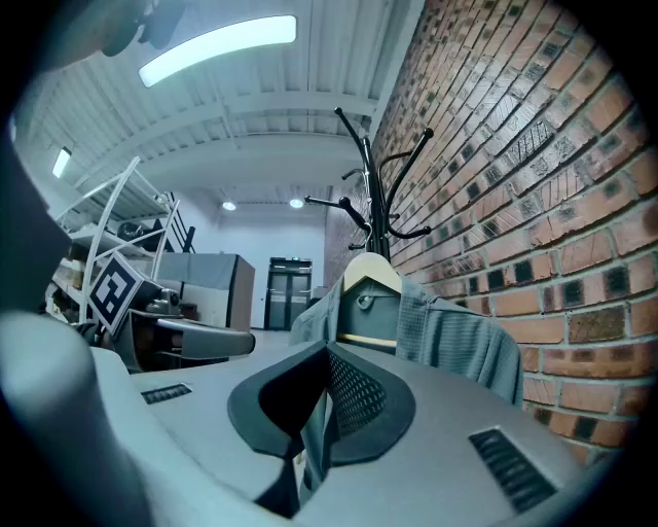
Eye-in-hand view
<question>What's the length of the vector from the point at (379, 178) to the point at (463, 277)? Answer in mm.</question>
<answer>around 373 mm</answer>
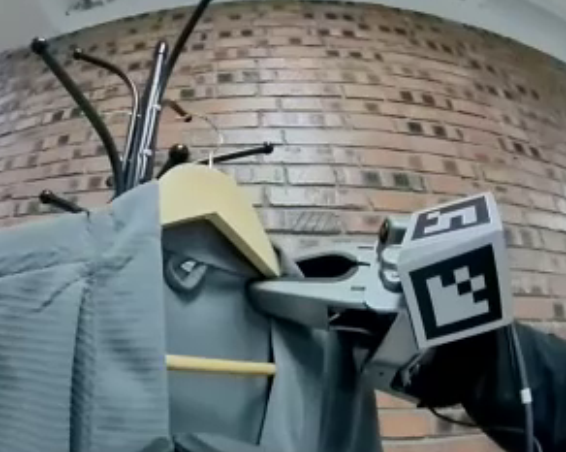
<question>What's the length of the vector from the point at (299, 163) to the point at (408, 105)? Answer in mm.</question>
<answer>around 429 mm</answer>
